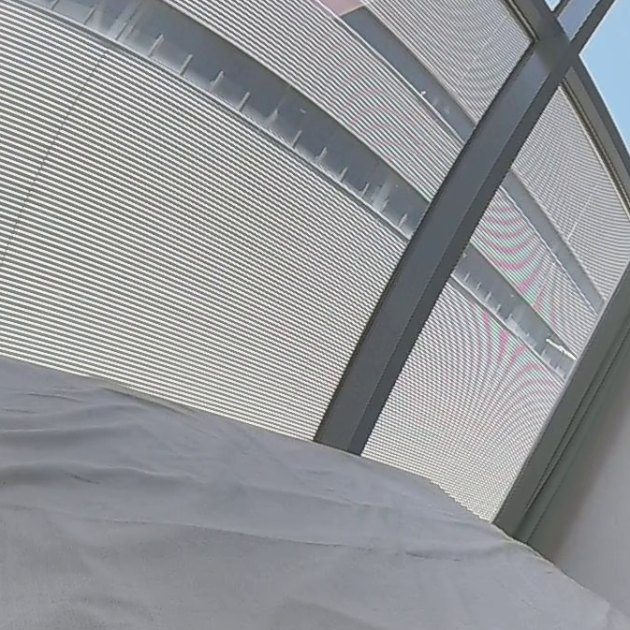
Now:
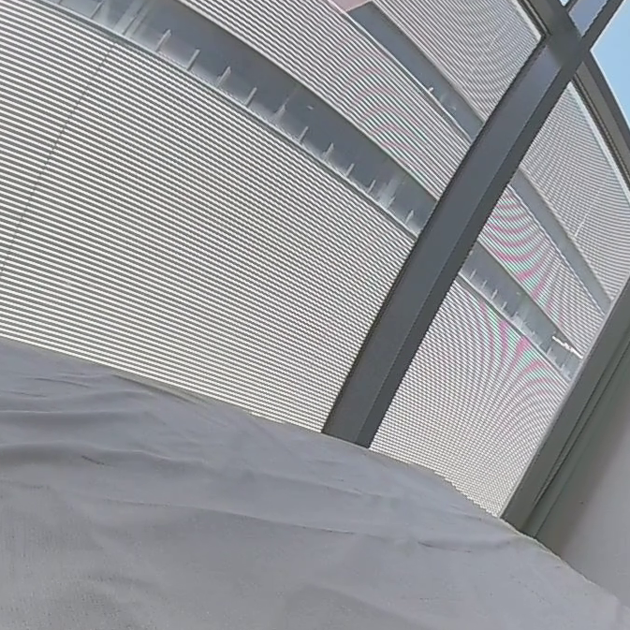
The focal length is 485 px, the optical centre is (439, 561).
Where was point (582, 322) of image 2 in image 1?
[576, 322]
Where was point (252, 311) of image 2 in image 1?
[242, 321]
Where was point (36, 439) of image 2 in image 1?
[27, 459]
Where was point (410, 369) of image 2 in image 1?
[401, 376]
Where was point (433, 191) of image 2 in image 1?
[426, 194]
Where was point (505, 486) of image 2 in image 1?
[499, 488]
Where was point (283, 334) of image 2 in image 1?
[273, 344]
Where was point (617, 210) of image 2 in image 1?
[609, 211]
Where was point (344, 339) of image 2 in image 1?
[334, 347]
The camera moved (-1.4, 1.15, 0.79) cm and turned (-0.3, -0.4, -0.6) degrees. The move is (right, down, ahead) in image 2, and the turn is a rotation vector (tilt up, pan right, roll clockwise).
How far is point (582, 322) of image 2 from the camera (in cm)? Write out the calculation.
Same point in image 1: (576, 322)
Lens distortion: too large to triangulate
Depth by eye ≈ 193.7 cm
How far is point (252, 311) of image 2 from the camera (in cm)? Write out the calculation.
Same point in image 1: (242, 321)
Lens distortion: too large to triangulate
Depth by eye ≈ 112.2 cm
